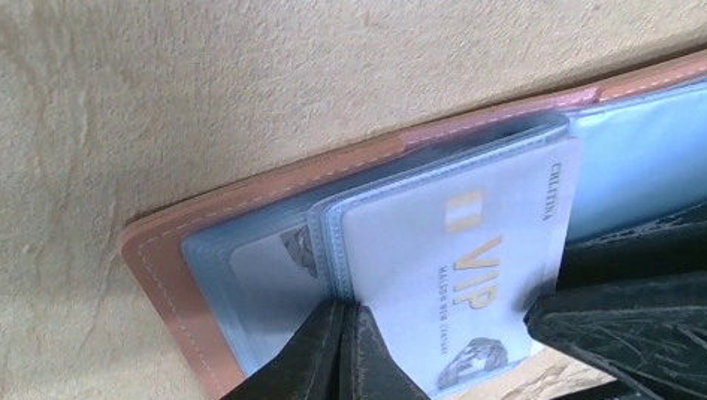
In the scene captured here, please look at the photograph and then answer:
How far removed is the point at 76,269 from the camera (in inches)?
4.99

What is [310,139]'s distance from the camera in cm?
12.3

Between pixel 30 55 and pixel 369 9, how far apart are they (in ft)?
0.171

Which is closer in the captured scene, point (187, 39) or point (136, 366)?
point (187, 39)

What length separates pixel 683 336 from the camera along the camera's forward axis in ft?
0.497

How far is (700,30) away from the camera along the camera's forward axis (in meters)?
0.137

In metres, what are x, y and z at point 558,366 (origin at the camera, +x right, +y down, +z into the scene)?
(0.082, 0.066, 0.252)

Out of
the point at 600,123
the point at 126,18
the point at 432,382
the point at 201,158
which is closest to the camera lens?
the point at 126,18

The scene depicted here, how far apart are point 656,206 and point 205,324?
4.69 inches

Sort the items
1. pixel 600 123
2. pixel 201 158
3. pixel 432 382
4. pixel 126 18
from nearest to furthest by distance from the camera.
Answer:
pixel 126 18 → pixel 201 158 → pixel 600 123 → pixel 432 382

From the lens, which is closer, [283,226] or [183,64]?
[183,64]

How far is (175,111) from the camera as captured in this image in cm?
10.8

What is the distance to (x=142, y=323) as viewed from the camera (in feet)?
0.477

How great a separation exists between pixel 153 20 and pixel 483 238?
8.4cm

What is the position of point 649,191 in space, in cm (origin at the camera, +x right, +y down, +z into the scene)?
(7.6, -0.2, 16.2)

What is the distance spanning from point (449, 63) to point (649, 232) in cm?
7.9

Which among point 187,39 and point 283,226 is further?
point 283,226

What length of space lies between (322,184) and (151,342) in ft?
0.196

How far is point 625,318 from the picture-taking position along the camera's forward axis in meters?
0.152

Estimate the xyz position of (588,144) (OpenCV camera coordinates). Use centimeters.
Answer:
(5.2, -1.2, 14.1)

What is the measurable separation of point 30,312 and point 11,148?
0.043 meters

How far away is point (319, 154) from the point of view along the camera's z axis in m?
0.126

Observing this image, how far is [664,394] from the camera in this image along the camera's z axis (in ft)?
0.538
